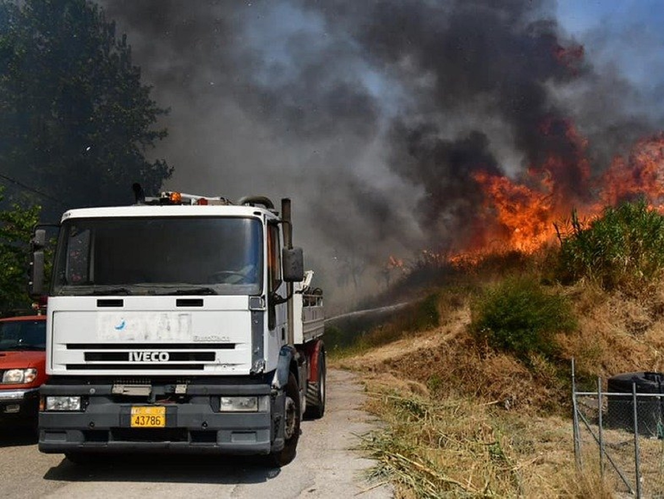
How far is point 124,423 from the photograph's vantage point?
6.61m

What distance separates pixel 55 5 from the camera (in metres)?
33.2

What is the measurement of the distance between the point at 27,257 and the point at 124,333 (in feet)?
40.6

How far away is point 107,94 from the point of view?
108 feet

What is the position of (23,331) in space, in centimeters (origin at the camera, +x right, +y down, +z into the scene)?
(-458, 121, 1058)

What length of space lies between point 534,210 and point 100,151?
749 inches

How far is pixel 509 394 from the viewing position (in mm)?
18859

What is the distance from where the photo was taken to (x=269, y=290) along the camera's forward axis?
7.04 m

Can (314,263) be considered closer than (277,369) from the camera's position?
No

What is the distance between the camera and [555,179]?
27.8 m

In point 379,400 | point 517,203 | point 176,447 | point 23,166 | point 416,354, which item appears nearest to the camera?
point 176,447

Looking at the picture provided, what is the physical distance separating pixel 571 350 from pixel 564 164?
1124cm

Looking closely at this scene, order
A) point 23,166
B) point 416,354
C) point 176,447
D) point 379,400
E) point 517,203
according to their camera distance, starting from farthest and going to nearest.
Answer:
point 23,166 > point 517,203 > point 416,354 > point 379,400 > point 176,447

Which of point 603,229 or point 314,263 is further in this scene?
point 314,263

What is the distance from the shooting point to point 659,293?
2089 cm

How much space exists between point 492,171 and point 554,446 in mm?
18185

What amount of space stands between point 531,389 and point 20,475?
14.3 meters

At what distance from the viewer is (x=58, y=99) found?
3244 cm

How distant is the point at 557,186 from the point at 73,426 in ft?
79.1

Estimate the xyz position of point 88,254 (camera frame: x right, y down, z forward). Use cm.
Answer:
(-241, 5, 706)

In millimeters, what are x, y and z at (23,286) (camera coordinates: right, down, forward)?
(-7385, 895, 17062)

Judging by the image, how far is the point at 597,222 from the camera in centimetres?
2188

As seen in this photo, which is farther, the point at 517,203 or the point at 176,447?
the point at 517,203
